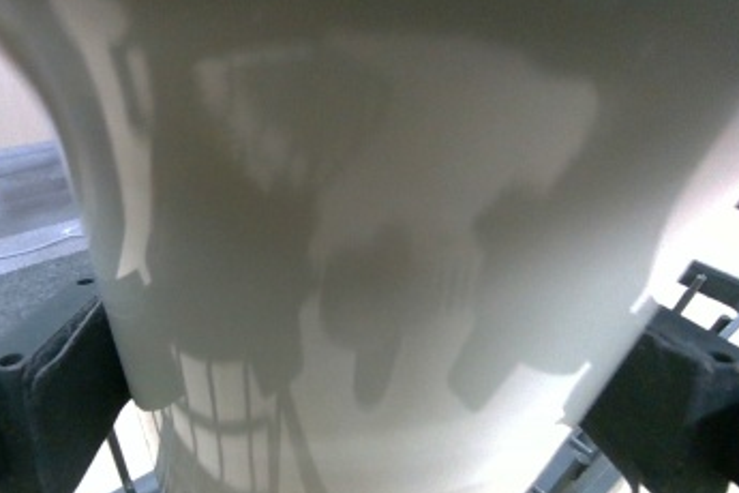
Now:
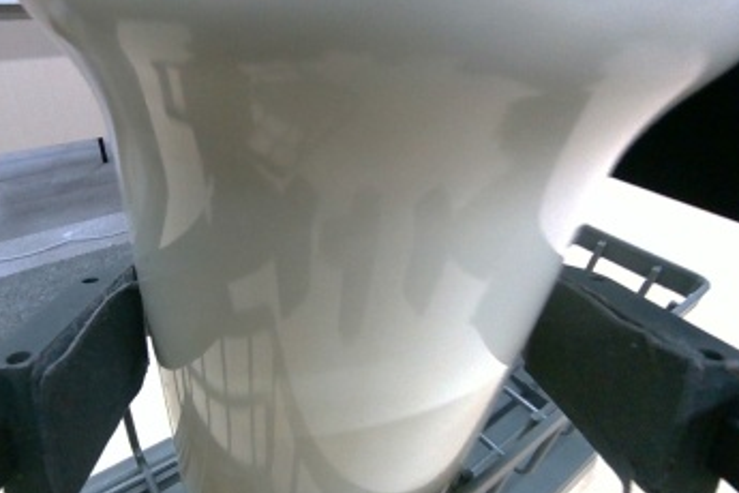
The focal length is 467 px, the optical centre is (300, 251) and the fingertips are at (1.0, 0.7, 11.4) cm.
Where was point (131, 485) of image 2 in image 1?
out of view
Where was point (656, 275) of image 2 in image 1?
[701, 284]
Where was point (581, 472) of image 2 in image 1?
out of view
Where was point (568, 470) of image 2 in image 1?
out of view
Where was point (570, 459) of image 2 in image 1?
[601, 486]
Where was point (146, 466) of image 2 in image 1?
out of view
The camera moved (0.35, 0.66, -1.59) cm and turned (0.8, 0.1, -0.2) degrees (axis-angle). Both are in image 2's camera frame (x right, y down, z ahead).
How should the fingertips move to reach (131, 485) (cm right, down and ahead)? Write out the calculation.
Same point in image 1: out of view, so can't triangulate
Depth by eye ≈ 18.7 cm
Right of the camera = (x - centre x) × depth / focal length = (131 - 300) × 18.7 / 467 = -6.8 cm
Down from the camera = (y - centre y) × depth / focal length = (485 - 251) × 18.7 / 467 = 9.4 cm
Offset = (right, down, depth) - fingertips = (-6.8, 9.4, 18.7) - (1.0, 0.7, 11.4) = (-7.8, 8.7, 7.3) cm
Between the fingers? no
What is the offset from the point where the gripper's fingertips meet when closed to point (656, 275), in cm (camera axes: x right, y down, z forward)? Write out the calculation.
Same point in image 1: (701, 284)
Lens distortion: small
Without the rotation = (701, 284) rotated by (-0.8, -0.1, 0.2) degrees = (700, 292)
Parallax in x = 700 - 656 = 44 px
Pixels from centre = 700 - 300 = 400 px
Depth = (focal length × move right - pixels from centre × move ahead) / parallax = (467 × 0.35 - 400 × (-1.59)) / 44 = (163.45 - (-636)) / 44 = 799.45 / 44 = 18.2 cm
Right of the camera ≈ 14.1 cm
Down from the camera ≈ 1.0 cm
Offset = (right, down, depth) - fingertips = (14.1, 1.0, 18.2) - (1.0, 0.7, 11.4) = (13.1, 0.3, 6.8) cm
Between the fingers? no
